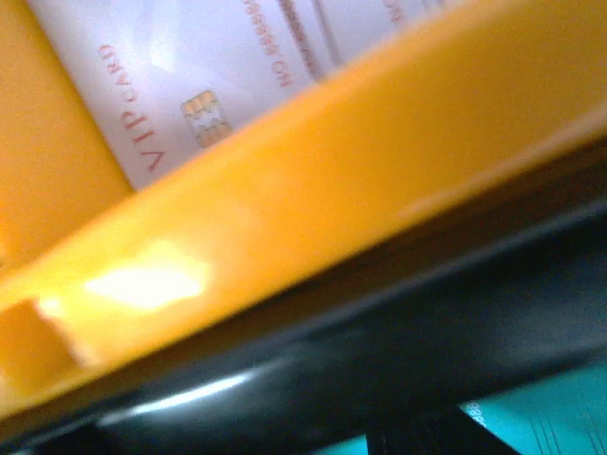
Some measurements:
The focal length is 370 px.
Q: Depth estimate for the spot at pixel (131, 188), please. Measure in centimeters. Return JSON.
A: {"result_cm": 9.9}
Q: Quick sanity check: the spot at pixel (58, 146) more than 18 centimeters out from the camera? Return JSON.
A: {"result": false}
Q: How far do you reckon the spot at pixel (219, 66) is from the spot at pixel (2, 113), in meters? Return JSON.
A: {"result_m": 0.048}
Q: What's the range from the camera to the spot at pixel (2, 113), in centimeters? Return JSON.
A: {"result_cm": 8.1}
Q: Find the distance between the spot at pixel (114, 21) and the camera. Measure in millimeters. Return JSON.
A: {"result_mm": 87}
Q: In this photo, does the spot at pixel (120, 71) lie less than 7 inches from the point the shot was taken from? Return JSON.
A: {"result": true}
